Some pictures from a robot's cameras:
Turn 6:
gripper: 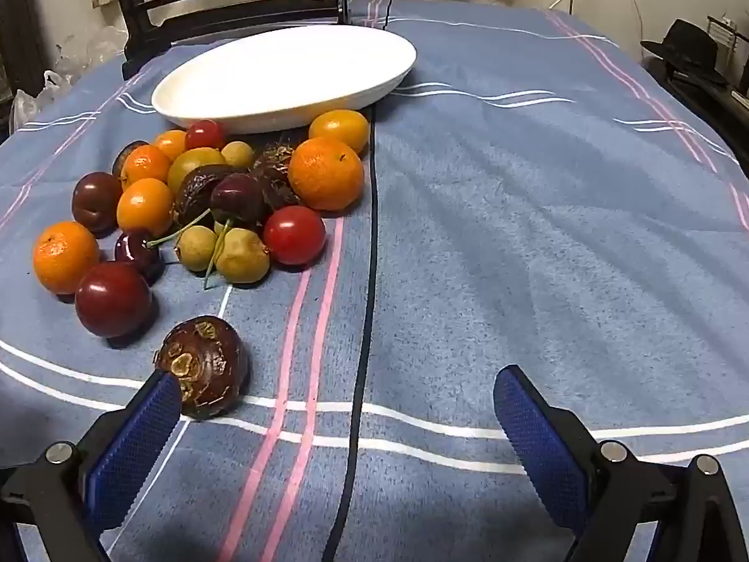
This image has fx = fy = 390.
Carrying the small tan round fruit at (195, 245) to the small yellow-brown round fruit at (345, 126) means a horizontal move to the right in the frame.
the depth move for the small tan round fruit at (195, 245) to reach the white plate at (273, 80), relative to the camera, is farther
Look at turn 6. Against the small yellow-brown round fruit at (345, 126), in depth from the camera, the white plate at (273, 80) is farther.
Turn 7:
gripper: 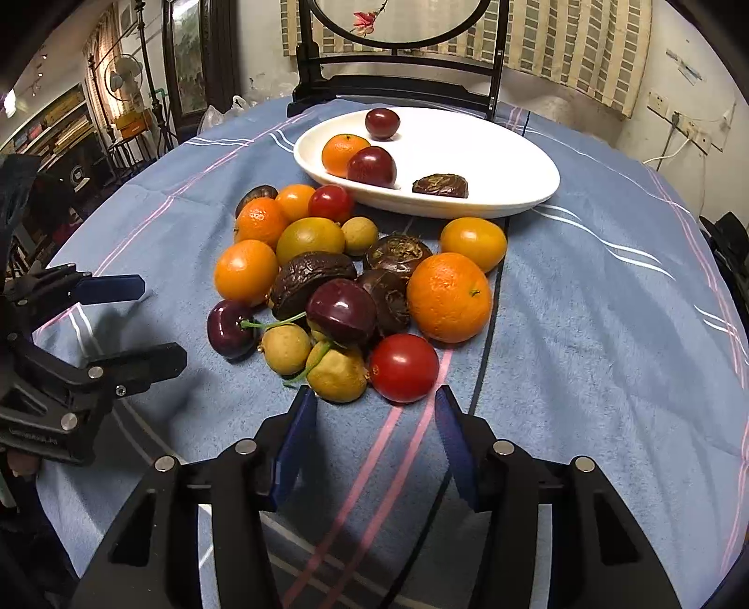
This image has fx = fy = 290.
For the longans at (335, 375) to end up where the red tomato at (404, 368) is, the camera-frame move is 0.027 metres right, 0.003 metres up and 0.001 metres back.
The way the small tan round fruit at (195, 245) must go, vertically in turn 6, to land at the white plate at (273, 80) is up.
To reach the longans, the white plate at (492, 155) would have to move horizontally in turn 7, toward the left.
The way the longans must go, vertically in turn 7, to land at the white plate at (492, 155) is up.
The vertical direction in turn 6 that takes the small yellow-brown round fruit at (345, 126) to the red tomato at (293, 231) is down.
